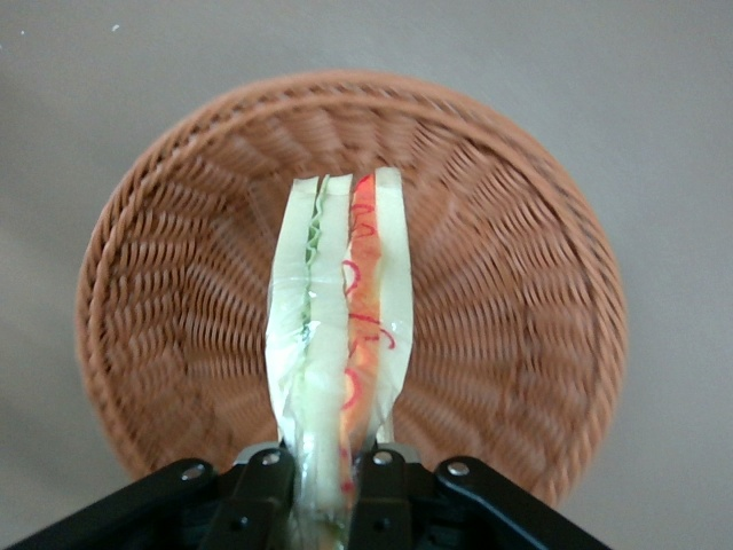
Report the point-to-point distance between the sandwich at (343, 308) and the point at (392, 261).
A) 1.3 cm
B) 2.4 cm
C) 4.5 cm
B)
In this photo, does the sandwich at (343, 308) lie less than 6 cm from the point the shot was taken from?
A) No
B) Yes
A)
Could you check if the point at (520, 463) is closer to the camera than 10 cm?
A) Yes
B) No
B)
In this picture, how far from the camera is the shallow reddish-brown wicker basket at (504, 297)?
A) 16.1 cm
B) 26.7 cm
B)
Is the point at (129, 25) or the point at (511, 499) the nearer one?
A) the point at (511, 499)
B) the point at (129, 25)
A)
